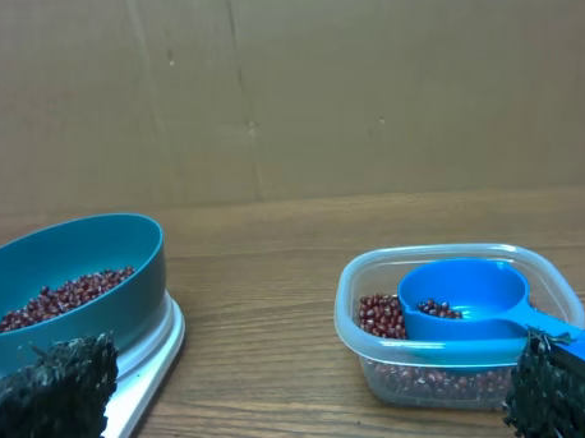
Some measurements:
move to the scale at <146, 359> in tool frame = left 0.141 meters / down 0.179 meters / forward 0.178 meters
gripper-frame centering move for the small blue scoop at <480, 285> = right 0.124 meters / down 0.119 meters
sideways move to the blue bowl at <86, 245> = left 0.231 meters
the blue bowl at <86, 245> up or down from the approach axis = down
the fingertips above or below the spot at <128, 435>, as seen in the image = above
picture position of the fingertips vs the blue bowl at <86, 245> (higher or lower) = lower
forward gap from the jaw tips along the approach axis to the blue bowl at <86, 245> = 0.278 meters
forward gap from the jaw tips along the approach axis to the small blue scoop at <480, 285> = 0.197 meters
